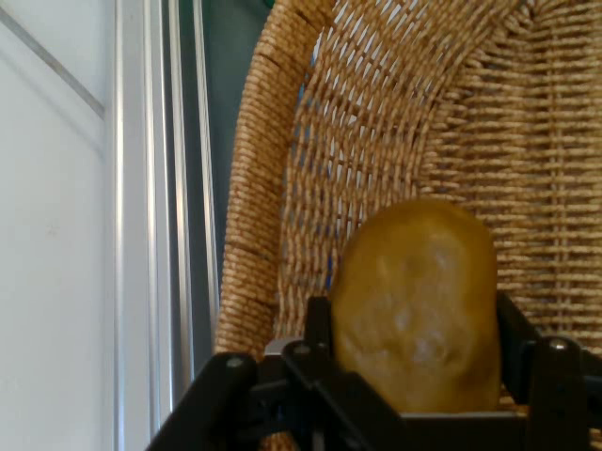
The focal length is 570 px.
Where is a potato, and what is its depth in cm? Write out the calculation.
Location: (419, 306)
Opposite edges: (332, 310), (496, 303)
Size in the image = √((496 − 332)² + (310 − 303)²) = 164 px
Actual size ≈ 4.7 cm
Distance = focal length × actual size / size in the image = 570 × 4.7 / 164 = 16.3 cm
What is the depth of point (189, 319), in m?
0.349
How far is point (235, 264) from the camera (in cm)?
19.8
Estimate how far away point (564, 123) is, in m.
0.214
